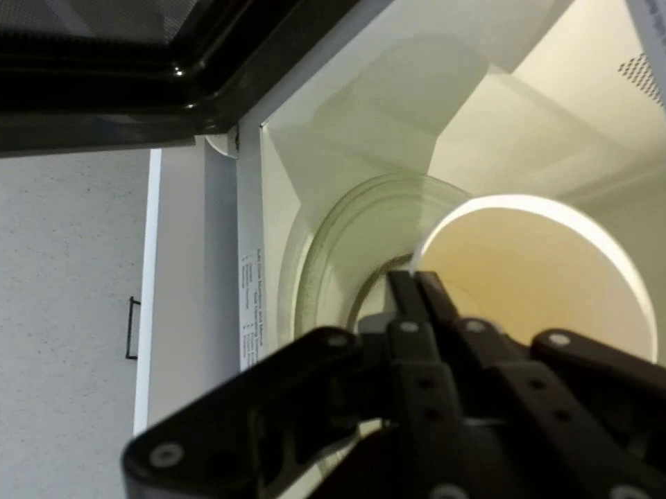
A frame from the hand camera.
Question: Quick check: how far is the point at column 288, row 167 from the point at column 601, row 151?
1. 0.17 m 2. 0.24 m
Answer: 2

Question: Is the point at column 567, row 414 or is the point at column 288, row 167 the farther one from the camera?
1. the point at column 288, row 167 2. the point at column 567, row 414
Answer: 1

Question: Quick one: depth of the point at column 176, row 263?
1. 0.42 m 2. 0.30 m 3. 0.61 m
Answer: 2

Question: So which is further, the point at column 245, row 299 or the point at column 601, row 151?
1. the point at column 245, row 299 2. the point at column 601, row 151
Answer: 2

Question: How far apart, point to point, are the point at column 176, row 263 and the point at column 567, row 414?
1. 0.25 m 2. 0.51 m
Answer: 1

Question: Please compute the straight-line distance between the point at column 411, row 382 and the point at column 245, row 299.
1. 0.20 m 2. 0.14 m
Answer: 1

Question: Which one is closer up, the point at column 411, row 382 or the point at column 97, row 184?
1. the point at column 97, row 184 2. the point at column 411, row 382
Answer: 2

